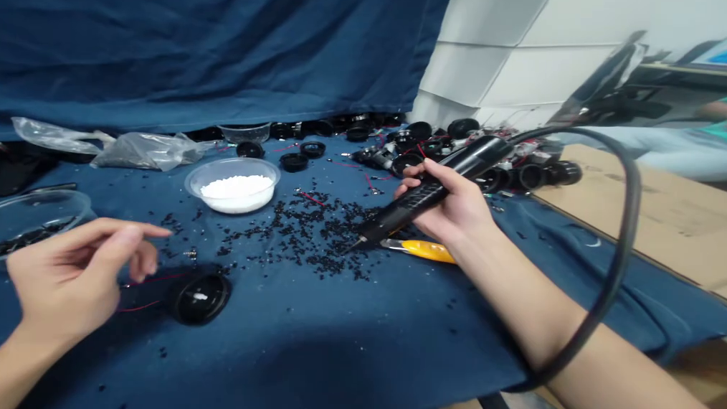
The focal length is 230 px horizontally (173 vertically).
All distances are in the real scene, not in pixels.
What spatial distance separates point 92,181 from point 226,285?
15.47 inches

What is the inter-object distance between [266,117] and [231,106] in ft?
0.273

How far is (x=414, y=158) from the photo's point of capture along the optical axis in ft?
1.496

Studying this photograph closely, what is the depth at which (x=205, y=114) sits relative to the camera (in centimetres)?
43.5

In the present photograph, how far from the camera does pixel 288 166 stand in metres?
0.433

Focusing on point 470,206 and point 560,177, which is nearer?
point 470,206

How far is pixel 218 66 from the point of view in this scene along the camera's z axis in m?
0.372

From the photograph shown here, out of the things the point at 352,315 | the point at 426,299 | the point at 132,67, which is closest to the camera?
the point at 352,315

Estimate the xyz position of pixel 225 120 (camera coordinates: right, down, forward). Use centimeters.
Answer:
(-31.5, -26.0, 45.7)

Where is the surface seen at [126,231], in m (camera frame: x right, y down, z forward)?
(-0.161, 0.026, 0.125)

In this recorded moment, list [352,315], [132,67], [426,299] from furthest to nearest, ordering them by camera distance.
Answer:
[132,67]
[426,299]
[352,315]

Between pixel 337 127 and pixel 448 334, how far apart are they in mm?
591

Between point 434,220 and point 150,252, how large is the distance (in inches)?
10.73

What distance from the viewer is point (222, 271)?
0.254 m

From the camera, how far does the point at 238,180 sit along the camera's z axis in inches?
13.95

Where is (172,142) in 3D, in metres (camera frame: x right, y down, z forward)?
(-0.395, -0.173, 0.390)

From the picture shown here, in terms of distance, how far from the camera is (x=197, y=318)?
0.206 meters

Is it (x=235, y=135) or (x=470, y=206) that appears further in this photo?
(x=235, y=135)

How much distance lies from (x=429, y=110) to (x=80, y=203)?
29.81 inches

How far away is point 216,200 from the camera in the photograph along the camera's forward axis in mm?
301

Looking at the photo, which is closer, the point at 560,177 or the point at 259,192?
the point at 259,192

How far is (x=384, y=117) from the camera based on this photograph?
65.3 cm

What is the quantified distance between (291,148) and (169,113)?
0.287 m
